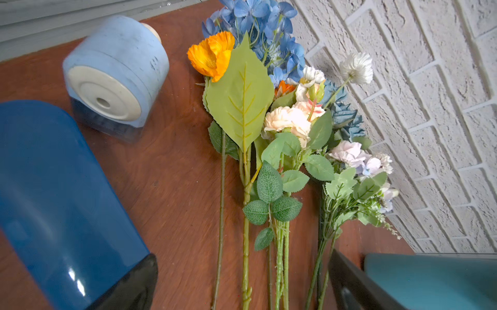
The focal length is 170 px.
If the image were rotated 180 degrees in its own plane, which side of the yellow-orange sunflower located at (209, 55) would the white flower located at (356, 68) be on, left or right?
Left
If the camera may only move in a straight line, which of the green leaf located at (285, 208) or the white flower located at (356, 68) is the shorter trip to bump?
The green leaf
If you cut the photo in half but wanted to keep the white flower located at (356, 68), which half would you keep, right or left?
Right
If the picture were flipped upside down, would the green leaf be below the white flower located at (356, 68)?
No
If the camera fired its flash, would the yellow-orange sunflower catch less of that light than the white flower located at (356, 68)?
No
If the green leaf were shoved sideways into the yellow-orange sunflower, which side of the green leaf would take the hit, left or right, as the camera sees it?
Left
